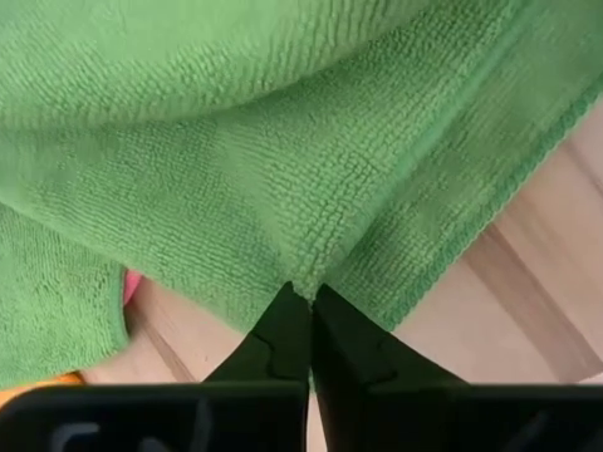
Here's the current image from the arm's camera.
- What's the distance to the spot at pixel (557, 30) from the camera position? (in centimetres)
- Approximately 11 centimetres.
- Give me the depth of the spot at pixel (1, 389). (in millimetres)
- Approximately 211 millimetres.
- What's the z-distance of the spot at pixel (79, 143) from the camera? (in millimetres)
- Approximately 140 millimetres.
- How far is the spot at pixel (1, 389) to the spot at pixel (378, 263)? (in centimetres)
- Approximately 22 centimetres.
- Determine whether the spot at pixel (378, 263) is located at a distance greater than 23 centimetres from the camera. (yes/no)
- No.
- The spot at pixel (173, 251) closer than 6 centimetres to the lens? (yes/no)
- No.
